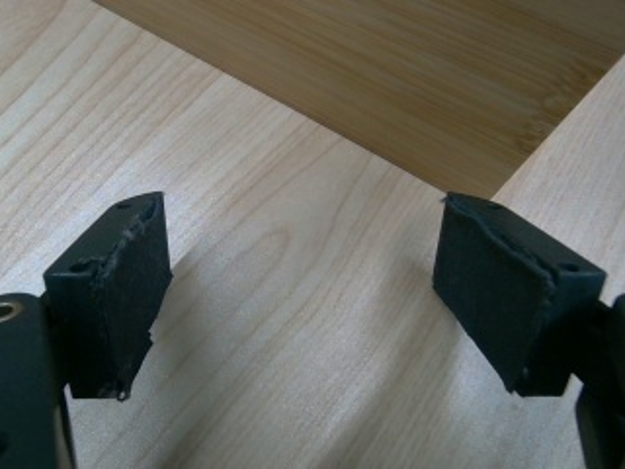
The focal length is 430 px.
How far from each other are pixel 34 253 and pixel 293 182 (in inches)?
2.73

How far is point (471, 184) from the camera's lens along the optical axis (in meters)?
0.112

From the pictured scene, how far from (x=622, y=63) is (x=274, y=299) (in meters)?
0.140

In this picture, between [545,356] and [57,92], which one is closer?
[545,356]

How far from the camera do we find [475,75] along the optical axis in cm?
8.8

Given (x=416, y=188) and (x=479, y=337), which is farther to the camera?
(x=416, y=188)

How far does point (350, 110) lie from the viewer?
115 mm

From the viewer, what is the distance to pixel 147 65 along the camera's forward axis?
13.0 centimetres

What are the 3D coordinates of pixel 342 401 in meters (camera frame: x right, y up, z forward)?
(0.006, -0.037, 0.094)

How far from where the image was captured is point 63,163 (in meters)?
0.112

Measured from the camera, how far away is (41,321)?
0.189ft

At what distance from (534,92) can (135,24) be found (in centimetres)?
12.3

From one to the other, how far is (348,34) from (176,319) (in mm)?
77

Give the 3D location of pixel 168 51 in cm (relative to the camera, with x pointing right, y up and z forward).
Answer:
(-4.7, 5.9, 13.3)

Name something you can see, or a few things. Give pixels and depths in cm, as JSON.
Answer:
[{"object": "tea box", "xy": [407, 67], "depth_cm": 9.6}]

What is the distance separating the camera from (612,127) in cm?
13.5

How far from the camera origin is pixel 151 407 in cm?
8.9
